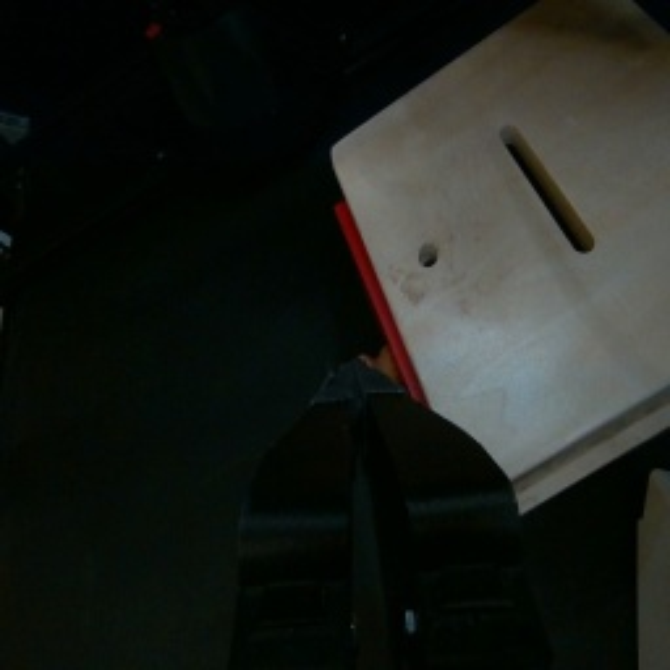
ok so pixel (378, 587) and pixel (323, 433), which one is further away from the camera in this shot Pixel (378, 587) is the more distant one.
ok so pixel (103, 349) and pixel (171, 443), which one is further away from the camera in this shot Pixel (103, 349) is the more distant one.
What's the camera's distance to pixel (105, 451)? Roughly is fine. Estimated at 359 mm.
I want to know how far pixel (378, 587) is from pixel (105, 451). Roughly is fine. It's about 255 mm.
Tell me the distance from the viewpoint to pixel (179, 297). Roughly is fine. Close to 397 mm.
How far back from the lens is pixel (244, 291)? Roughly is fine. I'd say 376 mm.
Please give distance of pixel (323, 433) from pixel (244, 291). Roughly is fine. About 294 mm, straight-line.
